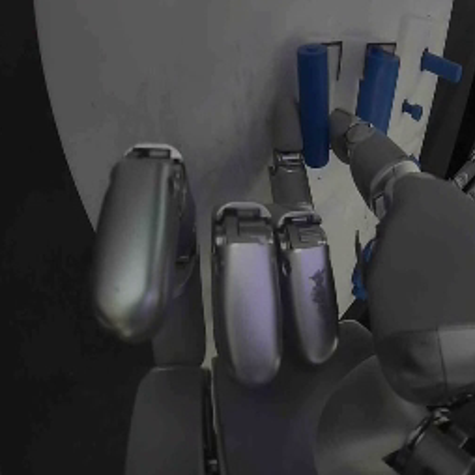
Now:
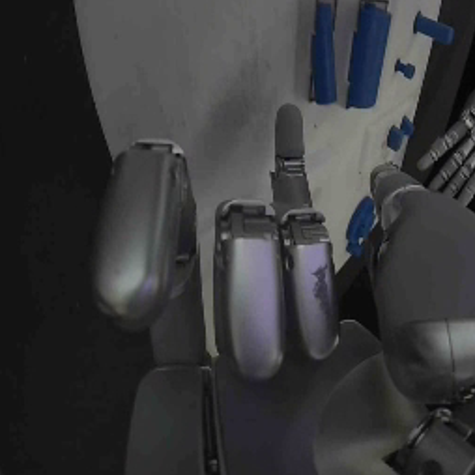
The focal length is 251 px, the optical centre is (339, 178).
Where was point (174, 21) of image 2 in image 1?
[157, 77]
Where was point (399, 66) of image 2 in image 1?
[406, 107]
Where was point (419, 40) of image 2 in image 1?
[426, 78]
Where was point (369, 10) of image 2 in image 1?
[376, 55]
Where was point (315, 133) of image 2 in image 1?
[318, 185]
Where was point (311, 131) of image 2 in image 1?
[314, 181]
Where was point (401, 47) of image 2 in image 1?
[408, 87]
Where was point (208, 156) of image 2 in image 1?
[201, 220]
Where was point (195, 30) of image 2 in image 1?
[181, 87]
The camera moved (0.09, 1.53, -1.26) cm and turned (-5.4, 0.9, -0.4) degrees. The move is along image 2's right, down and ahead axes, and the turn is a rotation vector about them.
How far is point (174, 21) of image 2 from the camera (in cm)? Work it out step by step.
Same point in image 1: (157, 77)
Lens distortion: too large to triangulate
Depth by eye ≈ 8.3 cm
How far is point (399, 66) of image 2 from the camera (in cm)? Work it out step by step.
Same point in image 1: (406, 107)
Lens distortion: too large to triangulate
Depth by eye ≈ 25.3 cm
